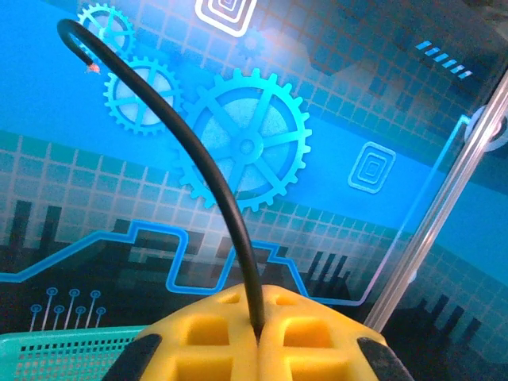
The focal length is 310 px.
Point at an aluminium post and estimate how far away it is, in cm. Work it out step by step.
Position in the image: (440, 206)
Endpoints: (436, 197), (453, 206)
Size in pixels = sqrt((453 - 436)^2 + (206 - 197)^2) = 19 px
Actual size: about 4.9 cm
Distance from the camera = focal length * actual size / size in pixels = 310 * 4.9 / 19 = 79.9 cm
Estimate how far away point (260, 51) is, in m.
0.546
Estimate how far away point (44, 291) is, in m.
0.559
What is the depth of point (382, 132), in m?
0.712
